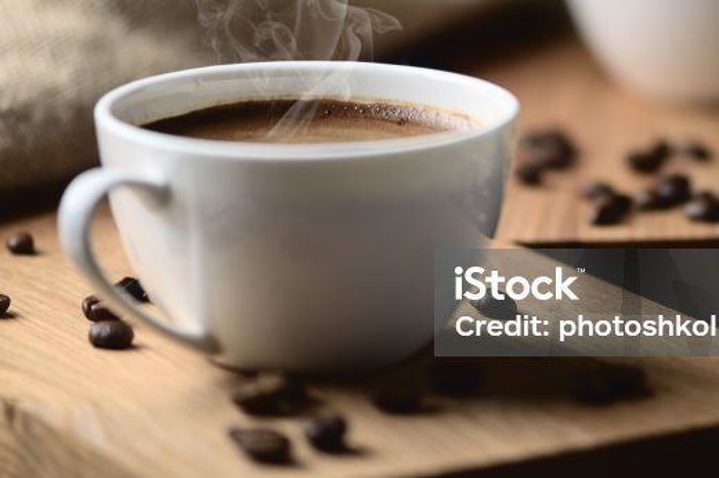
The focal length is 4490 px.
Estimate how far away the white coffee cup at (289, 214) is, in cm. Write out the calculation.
Opposite edges: (58, 214), (500, 214)
True span ~ 9.5 cm
Span in pixels = 500 - 58 = 442 px
Distance from the camera = focal length * true span / span in pixels = 4490 * 9.5 / 442 = 96.5 cm
